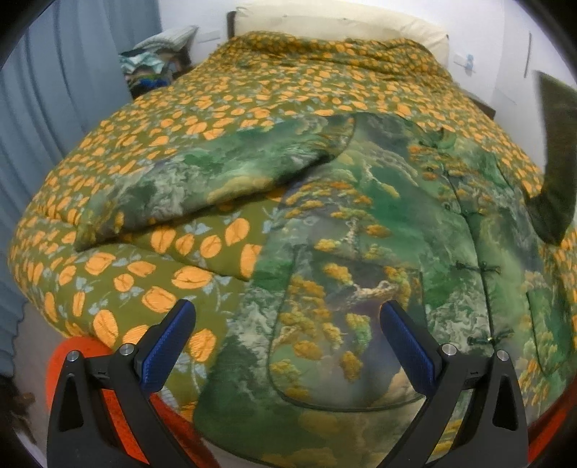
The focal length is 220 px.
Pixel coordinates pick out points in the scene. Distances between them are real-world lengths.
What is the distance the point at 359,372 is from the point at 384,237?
146 mm

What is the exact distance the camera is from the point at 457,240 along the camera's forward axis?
0.224 m

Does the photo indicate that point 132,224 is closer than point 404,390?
No

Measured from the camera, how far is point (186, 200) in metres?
0.265

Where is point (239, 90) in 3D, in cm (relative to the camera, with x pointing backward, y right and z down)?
(-62.2, -15.9, -50.4)

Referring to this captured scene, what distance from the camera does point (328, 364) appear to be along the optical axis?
0.145 metres

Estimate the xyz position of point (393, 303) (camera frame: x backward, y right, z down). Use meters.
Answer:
(-0.102, 0.055, 0.034)

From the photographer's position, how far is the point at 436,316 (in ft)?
0.553

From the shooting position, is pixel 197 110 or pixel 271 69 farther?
pixel 271 69

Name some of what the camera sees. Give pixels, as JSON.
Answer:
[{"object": "blue curtain", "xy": [43, 108]}]

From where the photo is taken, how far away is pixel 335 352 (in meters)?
0.152

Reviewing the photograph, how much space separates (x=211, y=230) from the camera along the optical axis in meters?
0.266

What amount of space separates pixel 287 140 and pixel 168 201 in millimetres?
205

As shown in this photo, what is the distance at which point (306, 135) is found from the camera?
34.4 centimetres

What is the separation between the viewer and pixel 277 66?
86.3 centimetres

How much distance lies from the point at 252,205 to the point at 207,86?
76.2 cm

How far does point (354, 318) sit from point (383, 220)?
5.07 inches

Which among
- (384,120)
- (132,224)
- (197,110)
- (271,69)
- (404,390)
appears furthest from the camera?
(271,69)
